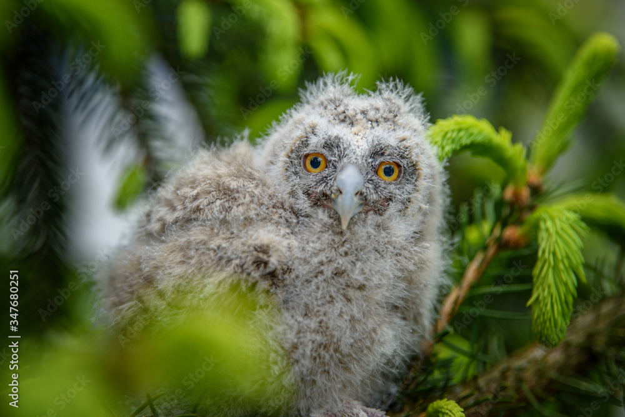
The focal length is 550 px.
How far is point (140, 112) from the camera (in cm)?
27.3
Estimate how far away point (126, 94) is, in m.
0.267
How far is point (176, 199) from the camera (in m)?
0.217
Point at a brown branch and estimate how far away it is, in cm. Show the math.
Location: (458, 297)
Endpoints: (402, 388), (500, 226)
Size in the image = √((500 − 402)² + (388 − 226)²) = 189 px
Real size ≈ 8.4 cm
Distance from the camera = focal length × real size ÷ size in the image = 550 × 8.4 ÷ 189 = 24.4 cm
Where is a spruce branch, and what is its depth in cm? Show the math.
Location: (555, 269)
Endpoints: (550, 344), (559, 207)
Size in the image = √((559 − 550)² + (344 − 207)²) = 137 px
Real size ≈ 5.1 cm
Distance from the camera = focal length × real size ÷ size in the image = 550 × 5.1 ÷ 137 = 20.5 cm
